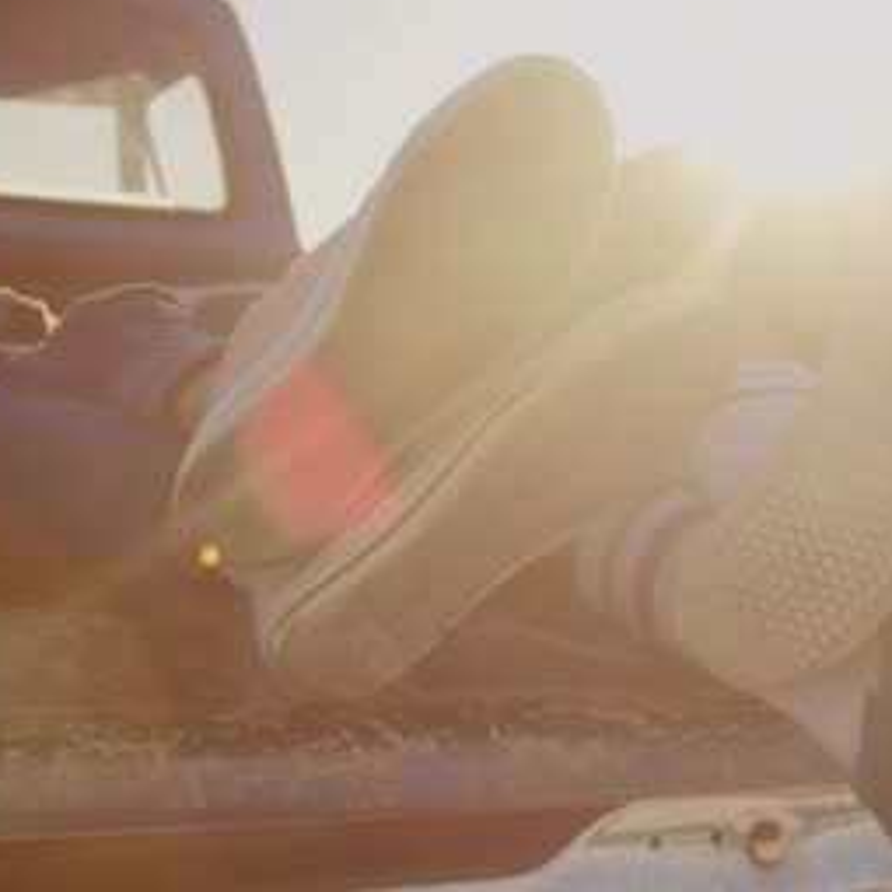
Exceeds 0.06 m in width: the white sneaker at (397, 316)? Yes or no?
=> yes
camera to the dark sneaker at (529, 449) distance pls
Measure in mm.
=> Estimated at 811 mm.
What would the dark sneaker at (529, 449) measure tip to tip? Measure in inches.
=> About 10.1 in.
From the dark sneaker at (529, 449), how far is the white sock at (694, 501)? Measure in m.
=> It comes to 0.132 m.
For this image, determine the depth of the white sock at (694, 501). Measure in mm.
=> Approximately 916 mm.
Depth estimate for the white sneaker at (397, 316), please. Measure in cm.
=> It's roughly 83.8 cm from the lens.
